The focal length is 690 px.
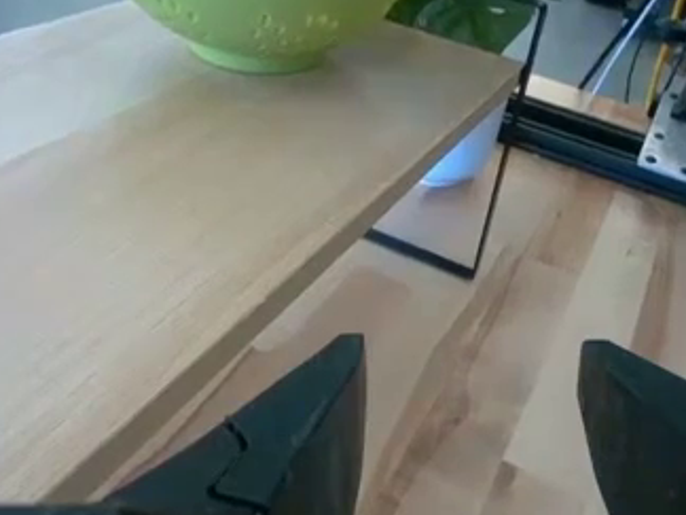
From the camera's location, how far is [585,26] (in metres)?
3.37

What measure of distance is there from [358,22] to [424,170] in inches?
2.78

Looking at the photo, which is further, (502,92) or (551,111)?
(551,111)

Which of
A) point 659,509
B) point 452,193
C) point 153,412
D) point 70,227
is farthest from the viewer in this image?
point 452,193

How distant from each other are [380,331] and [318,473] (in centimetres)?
32.2

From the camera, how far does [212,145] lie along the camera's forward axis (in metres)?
0.26

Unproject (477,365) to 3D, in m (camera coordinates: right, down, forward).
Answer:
(0.076, 0.061, 0.381)

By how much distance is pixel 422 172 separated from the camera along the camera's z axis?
0.877 ft

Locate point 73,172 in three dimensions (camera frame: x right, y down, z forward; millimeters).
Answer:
(-88, -28, 233)

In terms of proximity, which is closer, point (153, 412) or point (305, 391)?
point (305, 391)

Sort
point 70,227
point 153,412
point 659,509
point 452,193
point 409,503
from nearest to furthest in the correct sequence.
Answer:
point 659,509, point 153,412, point 70,227, point 409,503, point 452,193

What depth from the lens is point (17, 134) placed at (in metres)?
0.25

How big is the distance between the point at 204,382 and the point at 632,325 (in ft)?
1.06

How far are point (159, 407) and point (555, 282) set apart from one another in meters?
0.34

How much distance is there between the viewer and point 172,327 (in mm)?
181

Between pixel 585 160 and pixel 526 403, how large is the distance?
0.28 meters

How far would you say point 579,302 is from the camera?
0.43 m

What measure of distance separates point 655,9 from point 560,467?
3.179 ft

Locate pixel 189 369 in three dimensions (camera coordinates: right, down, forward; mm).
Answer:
(-37, 27, 172)

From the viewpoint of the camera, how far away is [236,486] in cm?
6.3

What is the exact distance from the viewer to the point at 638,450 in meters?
0.08

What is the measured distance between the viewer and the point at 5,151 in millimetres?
240

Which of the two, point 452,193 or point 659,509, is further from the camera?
point 452,193
